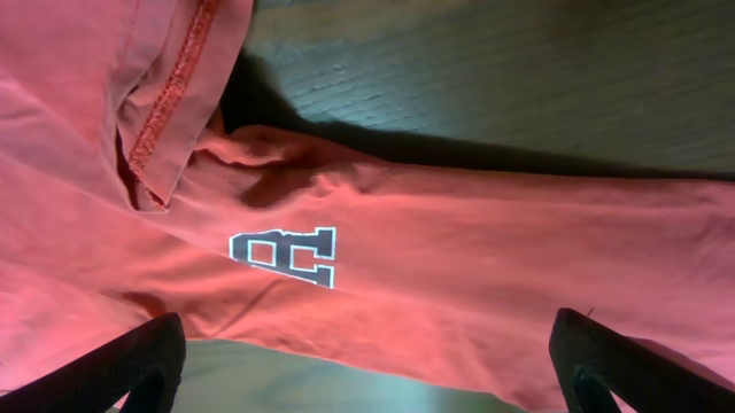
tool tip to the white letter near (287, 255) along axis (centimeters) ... 8
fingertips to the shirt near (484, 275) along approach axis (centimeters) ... 9
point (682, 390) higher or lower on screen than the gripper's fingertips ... lower
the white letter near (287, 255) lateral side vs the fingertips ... left
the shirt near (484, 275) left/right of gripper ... right
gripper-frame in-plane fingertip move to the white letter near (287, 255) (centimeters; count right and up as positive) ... -4, -3
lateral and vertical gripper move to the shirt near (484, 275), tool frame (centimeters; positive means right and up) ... 6, -4
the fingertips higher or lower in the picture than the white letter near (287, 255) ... lower
